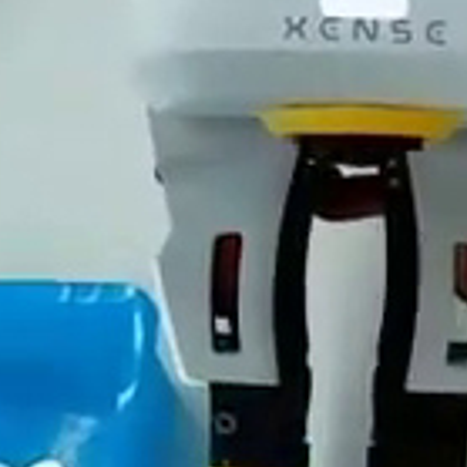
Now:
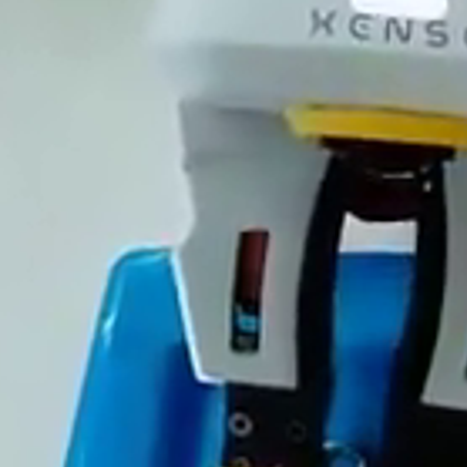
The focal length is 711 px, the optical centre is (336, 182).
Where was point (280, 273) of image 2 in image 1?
moved
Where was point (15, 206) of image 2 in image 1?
out of view
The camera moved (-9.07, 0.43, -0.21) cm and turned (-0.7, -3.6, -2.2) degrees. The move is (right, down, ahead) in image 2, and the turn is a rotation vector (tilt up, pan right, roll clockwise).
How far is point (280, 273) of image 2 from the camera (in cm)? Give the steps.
Same point in image 1: it moved, so can't triangulate
Estimated depth ≈ 14.7 cm
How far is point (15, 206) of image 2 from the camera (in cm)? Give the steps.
Same point in image 1: out of view, so can't triangulate
Estimated depth ≈ 30.6 cm
